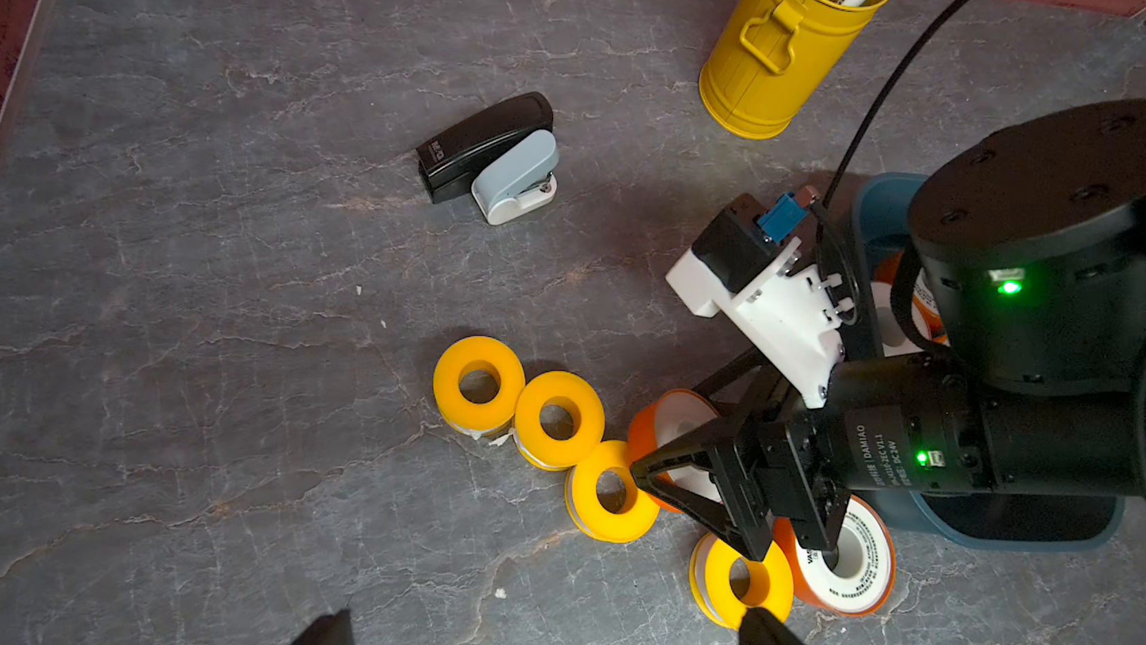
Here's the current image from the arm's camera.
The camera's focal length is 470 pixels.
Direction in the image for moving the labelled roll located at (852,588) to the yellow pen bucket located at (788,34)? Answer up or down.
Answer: up
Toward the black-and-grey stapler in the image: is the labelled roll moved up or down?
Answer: up
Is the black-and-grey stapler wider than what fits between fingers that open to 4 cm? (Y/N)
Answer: Y.
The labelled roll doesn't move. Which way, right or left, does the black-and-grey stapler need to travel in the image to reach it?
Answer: right
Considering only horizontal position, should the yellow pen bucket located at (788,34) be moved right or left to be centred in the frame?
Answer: left
